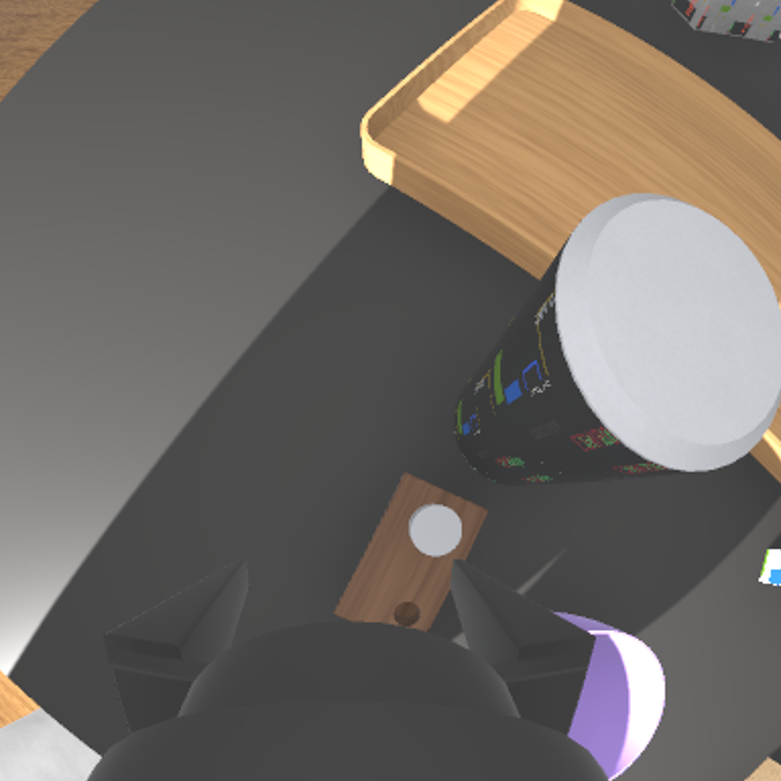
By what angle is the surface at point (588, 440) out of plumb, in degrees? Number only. 0
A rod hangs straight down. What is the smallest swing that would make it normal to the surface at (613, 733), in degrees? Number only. 85
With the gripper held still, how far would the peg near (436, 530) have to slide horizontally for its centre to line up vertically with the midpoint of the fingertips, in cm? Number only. 3.1
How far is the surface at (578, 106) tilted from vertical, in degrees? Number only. 90
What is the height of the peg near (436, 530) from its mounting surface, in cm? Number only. 1.7
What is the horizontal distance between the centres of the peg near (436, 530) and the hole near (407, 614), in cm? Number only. 3.5
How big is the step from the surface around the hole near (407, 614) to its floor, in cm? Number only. 1.3
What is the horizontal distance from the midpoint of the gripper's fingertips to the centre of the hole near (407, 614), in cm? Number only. 2.9
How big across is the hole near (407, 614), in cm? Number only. 1.0
